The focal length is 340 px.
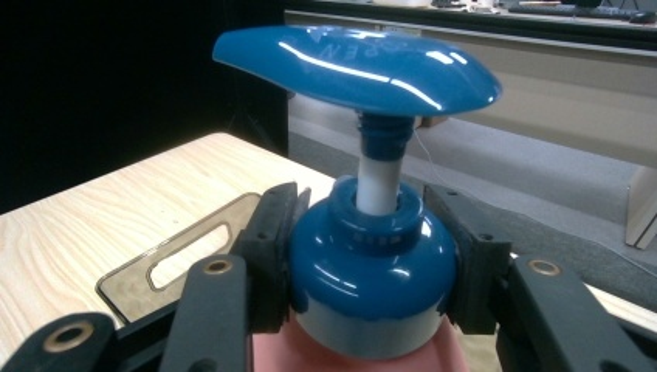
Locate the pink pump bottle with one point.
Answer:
(371, 262)

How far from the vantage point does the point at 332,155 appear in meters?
1.922

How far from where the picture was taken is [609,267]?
4.132ft

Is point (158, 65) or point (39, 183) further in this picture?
point (158, 65)

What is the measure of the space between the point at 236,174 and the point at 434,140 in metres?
1.796

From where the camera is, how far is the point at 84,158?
0.894 metres

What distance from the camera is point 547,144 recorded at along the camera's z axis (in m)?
2.055

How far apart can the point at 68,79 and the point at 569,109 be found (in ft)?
5.165

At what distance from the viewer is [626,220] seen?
147.1 centimetres

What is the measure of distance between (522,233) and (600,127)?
0.487 m

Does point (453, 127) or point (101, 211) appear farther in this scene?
point (453, 127)

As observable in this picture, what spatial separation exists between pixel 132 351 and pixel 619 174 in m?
2.348

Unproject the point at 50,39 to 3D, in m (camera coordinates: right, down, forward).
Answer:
(-0.624, -0.329, 0.752)

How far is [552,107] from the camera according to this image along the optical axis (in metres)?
1.260

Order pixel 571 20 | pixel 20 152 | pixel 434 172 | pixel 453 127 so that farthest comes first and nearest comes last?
pixel 453 127 → pixel 434 172 → pixel 571 20 → pixel 20 152

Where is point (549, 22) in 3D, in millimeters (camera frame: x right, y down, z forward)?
(537, -396, 810)

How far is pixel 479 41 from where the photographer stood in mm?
1287

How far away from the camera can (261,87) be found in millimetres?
1334
